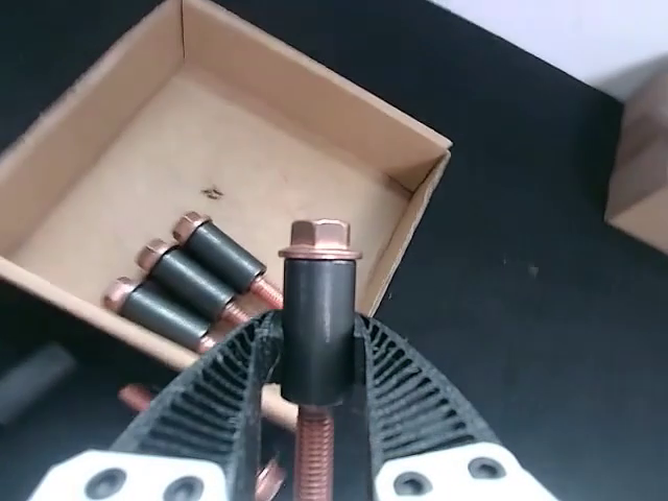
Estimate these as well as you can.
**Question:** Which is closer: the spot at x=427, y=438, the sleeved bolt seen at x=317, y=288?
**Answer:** The spot at x=427, y=438 is in front.

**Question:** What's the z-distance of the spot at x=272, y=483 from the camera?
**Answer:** Around 21.0 cm.

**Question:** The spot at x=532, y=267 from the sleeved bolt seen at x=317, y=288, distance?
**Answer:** ~21.6 cm

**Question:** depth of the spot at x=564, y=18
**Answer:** I'd say 33.5 cm.

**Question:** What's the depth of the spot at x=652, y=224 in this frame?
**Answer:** Its depth is about 30.1 cm.

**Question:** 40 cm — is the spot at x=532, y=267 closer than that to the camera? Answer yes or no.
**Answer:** Yes.

